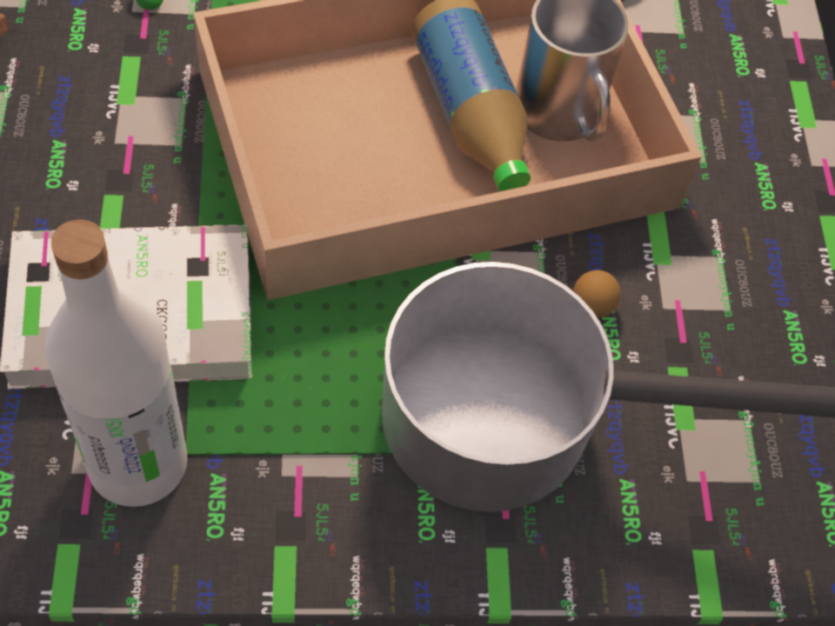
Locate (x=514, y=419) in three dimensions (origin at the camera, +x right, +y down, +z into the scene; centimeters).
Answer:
(7.8, 8.5, 102.0)

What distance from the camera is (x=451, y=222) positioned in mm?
1049

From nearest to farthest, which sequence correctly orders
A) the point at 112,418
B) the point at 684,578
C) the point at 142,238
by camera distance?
the point at 112,418 < the point at 684,578 < the point at 142,238

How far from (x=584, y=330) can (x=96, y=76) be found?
520 mm

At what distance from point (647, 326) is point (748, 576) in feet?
0.744

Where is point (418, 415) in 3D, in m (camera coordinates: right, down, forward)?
(0.001, 0.081, 1.015)

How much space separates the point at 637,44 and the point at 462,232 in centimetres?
24.7

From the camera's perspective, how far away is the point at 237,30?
114.8cm

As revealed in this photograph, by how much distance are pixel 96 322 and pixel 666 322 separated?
515mm

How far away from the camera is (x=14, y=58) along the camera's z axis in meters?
1.181

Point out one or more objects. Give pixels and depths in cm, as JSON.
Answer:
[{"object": "ball", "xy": [598, 292], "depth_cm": 105.2}, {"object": "bottle", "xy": [113, 375], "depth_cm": 79.7}]

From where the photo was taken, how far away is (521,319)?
104.0cm

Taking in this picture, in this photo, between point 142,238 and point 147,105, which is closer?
point 142,238

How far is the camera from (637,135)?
1179 millimetres

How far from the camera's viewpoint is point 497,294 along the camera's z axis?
101.8 cm

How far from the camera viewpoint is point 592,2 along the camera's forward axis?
112.7cm

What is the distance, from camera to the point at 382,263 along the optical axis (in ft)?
3.511

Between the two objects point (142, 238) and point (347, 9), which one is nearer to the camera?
point (142, 238)
